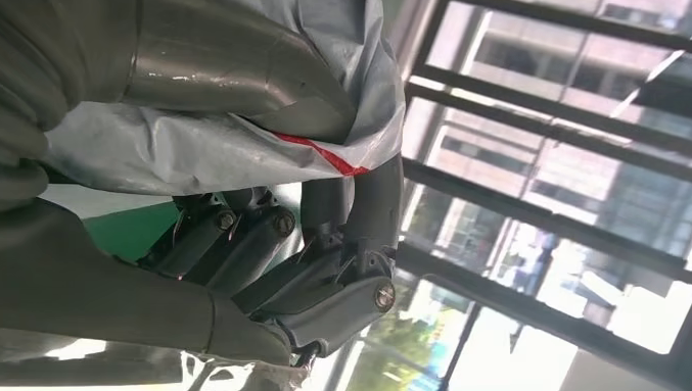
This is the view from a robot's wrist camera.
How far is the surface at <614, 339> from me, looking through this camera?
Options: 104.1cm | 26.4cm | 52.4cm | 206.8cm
206.8cm
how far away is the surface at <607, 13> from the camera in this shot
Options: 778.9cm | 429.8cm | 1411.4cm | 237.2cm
237.2cm
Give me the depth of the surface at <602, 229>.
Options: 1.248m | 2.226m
2.226m
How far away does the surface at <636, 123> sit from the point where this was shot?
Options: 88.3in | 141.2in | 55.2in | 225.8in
88.3in
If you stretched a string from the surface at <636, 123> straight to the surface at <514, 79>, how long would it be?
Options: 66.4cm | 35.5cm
66.4cm
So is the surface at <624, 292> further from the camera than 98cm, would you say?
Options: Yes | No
Yes
